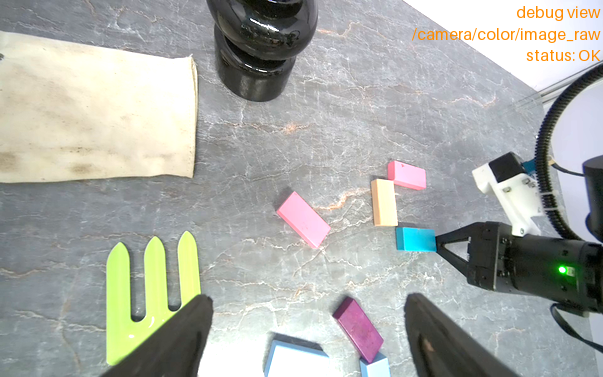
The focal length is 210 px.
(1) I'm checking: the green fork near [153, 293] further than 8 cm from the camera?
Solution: Yep
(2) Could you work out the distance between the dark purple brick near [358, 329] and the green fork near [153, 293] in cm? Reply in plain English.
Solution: roughly 20.9 cm
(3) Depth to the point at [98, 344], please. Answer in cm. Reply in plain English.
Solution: It's roughly 17.0 cm from the lens.
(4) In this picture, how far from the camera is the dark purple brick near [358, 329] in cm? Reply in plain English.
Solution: 23.6 cm, roughly.
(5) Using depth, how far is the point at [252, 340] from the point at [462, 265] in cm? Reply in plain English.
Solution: Around 24.1 cm, point to point.
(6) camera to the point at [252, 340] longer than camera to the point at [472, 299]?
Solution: Nope
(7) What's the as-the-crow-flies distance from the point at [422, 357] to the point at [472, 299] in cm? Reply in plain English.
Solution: Roughly 34.2 cm.
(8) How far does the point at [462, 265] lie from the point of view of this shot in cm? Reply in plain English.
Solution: It's about 24.1 cm away.
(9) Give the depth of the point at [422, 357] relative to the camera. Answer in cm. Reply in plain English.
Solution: Approximately 8.0 cm.
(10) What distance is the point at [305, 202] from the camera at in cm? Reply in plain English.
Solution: 24.4 cm.
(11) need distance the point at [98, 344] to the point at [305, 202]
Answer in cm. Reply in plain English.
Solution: The distance is about 21.0 cm.
